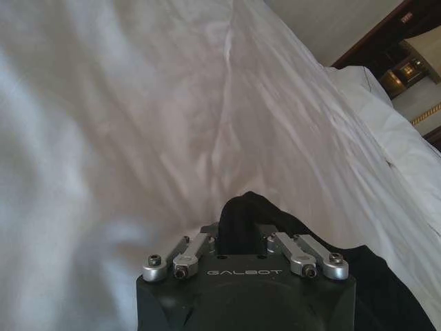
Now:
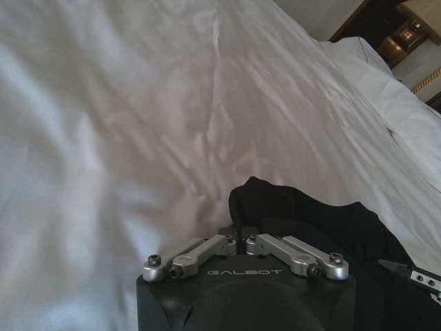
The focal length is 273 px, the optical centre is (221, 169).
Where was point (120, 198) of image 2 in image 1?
[103, 232]
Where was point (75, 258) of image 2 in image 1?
[31, 317]
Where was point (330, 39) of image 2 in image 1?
[333, 65]
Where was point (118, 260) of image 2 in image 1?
[91, 317]
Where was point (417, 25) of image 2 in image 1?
[418, 62]
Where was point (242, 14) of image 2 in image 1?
[255, 30]
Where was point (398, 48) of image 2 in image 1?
[398, 82]
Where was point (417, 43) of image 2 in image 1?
[417, 79]
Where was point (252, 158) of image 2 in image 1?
[258, 186]
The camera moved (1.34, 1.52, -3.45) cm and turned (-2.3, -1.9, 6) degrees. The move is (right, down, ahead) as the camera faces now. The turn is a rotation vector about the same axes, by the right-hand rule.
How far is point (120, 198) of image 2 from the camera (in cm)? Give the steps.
In image 1: (103, 232)
Lens distortion: small
Without the rotation = (103, 232) rotated by (2.3, 1.9, -6) degrees = (121, 231)
Disparity in y = 231 − 198 = 33 px
Pixels from centre = 231 − 169 = 62 px
Depth = (focal length × move down − pixels from centre × move ahead) ÷ disparity = (273 × 1.52 − 62 × (-3.45)) ÷ 33 = (414.96 − (-213.9)) ÷ 33 = 628.86 ÷ 33 = 19.1 cm
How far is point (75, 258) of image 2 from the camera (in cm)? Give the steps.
In image 1: (31, 317)
Lens distortion: small
Without the rotation = (31, 317) rotated by (2.3, 1.9, -6) degrees = (63, 318)
Disparity in y = 318 − 258 = 60 px
Pixels from centre = 318 − 169 = 149 px
Depth = (focal length × move down − pixels from centre × move ahead) ÷ disparity = (273 × 1.52 − 149 × (-3.45)) ÷ 60 = (414.96 − (-514.05)) ÷ 60 = 929.01 ÷ 60 = 15.5 cm
